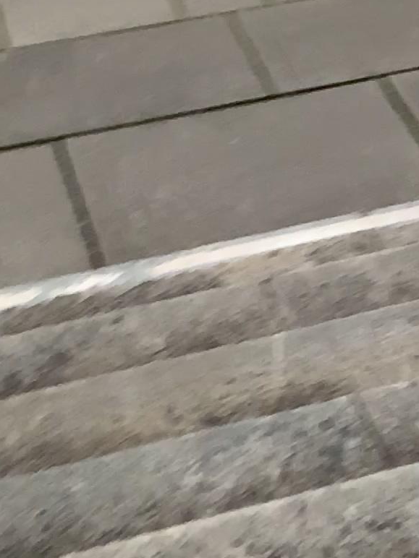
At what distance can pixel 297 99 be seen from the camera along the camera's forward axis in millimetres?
4463

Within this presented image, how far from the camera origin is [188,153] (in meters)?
4.23

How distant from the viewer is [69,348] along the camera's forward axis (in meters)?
3.23

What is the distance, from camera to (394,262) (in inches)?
136

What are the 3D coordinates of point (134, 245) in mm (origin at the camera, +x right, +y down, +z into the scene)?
(-252, -113, 3871)

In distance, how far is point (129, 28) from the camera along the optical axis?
15.9 ft

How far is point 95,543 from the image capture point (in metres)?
2.36

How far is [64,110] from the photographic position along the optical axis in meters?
4.42

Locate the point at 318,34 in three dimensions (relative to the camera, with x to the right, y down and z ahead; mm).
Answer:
(464, -1041, 4830)

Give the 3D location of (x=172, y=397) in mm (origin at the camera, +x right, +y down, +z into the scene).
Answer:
(-93, 298, 2914)

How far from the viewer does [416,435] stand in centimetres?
263

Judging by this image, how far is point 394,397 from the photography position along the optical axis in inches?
109
